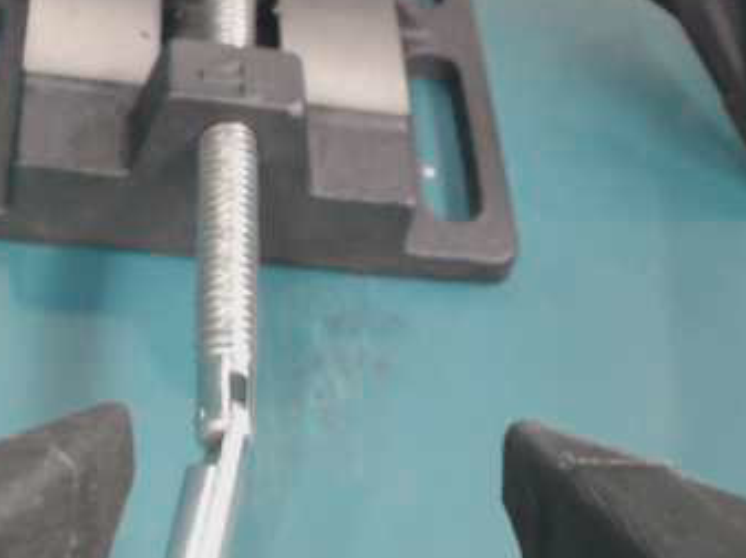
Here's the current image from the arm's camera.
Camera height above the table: 26.9 cm
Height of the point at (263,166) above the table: 3.6 cm
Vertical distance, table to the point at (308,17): 2.9 cm
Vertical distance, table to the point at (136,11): 2.9 cm
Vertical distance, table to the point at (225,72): 5.5 cm
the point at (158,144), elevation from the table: 3.8 cm
